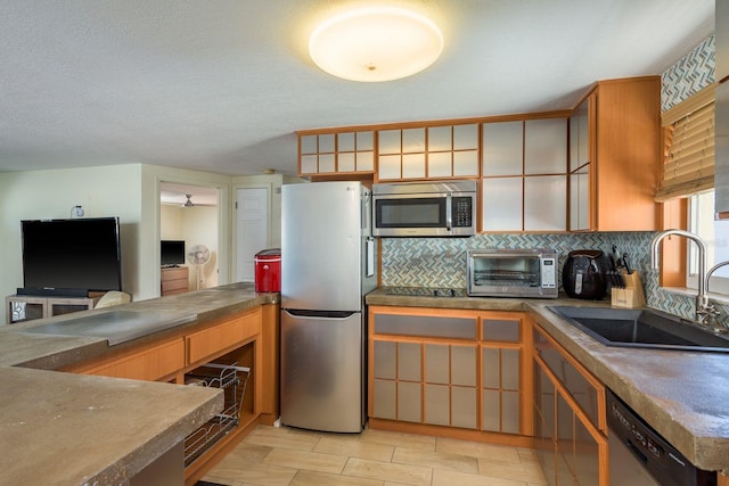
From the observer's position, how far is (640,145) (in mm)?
1914

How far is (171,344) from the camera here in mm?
1729

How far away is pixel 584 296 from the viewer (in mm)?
2293

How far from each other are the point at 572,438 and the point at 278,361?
73.8 inches

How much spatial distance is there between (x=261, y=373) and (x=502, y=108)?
245 centimetres

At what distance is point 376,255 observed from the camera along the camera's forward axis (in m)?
2.97

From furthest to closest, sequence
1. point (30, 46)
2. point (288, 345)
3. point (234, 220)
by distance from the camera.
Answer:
1. point (234, 220)
2. point (288, 345)
3. point (30, 46)

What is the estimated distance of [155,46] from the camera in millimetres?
1548

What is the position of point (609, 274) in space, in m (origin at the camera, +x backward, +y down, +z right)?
(-2.33, 0.21, 1.63)

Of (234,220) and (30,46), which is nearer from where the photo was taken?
(30,46)

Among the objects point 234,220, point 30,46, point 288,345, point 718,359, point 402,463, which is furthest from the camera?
point 234,220

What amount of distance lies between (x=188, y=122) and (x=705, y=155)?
3.01 meters

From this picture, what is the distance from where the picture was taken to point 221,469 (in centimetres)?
203

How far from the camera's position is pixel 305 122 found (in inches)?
101

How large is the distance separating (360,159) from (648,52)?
174 cm

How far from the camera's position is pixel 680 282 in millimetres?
1854

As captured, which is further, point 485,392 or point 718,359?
point 485,392

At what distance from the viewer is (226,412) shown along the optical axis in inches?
94.2

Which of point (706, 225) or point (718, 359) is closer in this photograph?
point (718, 359)

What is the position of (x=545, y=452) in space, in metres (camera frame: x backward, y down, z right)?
(-1.90, 1.13, 0.98)

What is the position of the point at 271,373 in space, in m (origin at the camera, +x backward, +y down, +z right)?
(-2.52, 0.94, -0.67)

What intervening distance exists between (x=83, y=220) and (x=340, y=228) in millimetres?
3306

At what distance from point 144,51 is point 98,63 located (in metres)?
0.31
